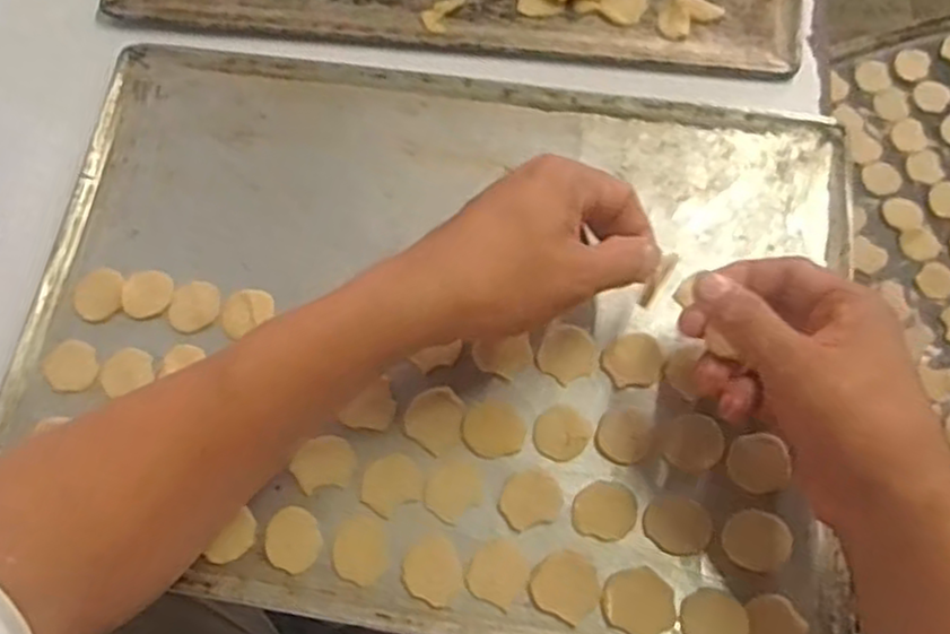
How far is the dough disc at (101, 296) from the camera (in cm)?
45.8
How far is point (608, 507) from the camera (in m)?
0.403
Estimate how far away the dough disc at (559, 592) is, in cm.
39.3
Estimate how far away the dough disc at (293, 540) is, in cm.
41.1
